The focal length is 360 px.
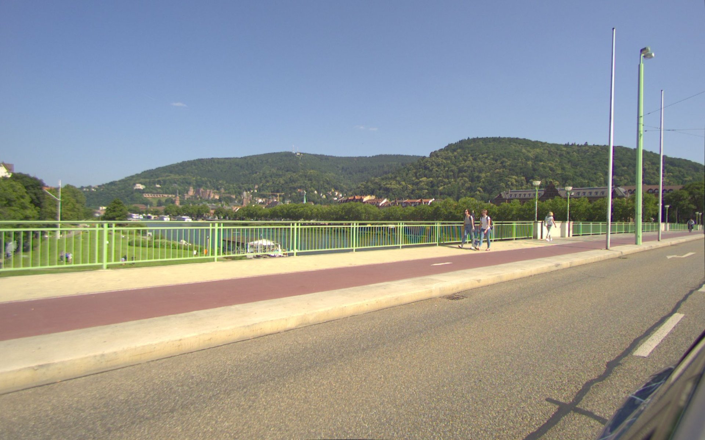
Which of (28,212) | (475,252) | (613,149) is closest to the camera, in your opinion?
(475,252)

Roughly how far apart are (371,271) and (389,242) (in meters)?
5.51

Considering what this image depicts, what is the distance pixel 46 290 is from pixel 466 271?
8.34 metres

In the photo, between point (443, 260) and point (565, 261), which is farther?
point (565, 261)

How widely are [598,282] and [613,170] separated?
35.0 ft

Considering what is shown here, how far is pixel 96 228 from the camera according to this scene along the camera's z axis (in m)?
7.91

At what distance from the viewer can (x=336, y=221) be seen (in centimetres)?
1220

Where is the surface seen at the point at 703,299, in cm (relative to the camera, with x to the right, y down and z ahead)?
(665, 151, 681)

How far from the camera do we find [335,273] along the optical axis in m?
8.14

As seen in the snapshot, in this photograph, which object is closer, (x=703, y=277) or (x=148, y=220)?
(x=148, y=220)

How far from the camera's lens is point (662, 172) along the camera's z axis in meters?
24.4

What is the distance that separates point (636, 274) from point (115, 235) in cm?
1364

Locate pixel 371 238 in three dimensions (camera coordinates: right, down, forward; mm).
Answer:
(854, 783, 13213)

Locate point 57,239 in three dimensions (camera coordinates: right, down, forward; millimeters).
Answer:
(-5945, 481, 7471)

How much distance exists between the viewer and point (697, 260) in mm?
13831

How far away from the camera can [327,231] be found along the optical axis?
39.4 ft

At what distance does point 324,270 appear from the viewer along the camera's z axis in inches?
341

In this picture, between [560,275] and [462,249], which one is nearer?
[560,275]

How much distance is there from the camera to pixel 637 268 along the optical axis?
1146 cm

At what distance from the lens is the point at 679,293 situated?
7.40m

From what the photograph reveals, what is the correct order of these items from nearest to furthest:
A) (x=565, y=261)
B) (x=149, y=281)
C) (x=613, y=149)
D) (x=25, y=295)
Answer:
(x=25, y=295)
(x=149, y=281)
(x=565, y=261)
(x=613, y=149)

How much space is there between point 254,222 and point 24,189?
9118 centimetres

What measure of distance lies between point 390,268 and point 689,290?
252 inches
